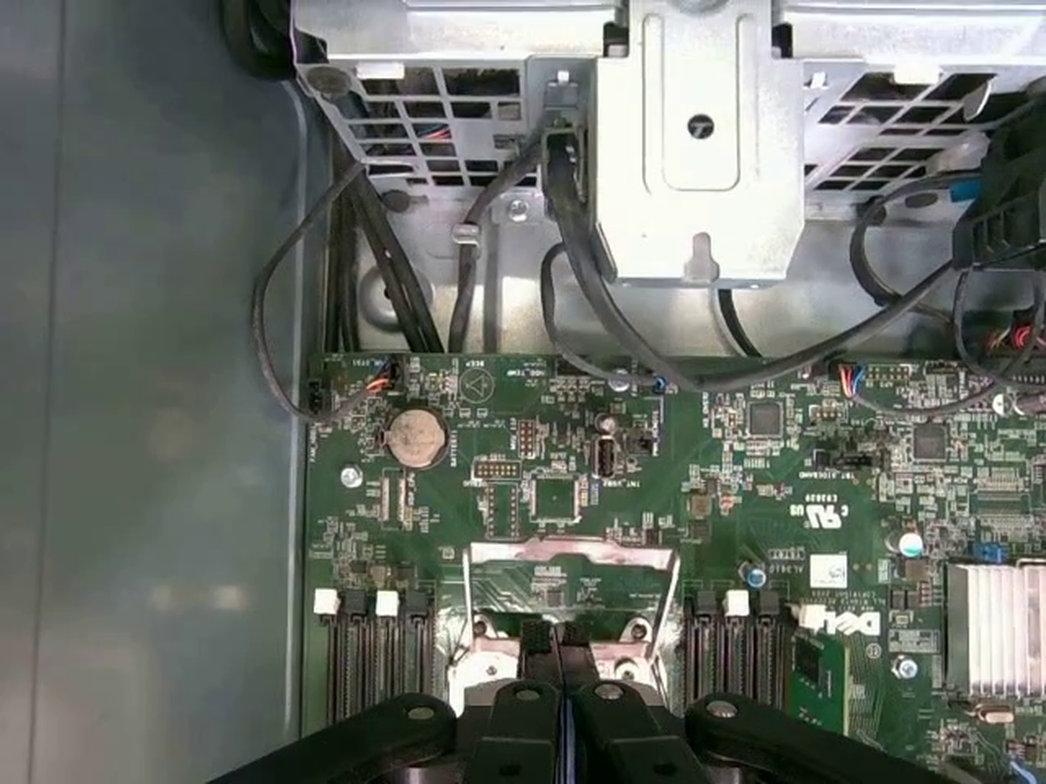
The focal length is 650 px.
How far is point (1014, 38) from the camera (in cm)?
15.3
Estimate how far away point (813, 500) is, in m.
0.23
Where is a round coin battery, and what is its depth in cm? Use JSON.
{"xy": [415, 438], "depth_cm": 22.4}
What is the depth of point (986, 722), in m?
0.22
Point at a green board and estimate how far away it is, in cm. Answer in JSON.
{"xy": [719, 477], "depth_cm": 22.8}
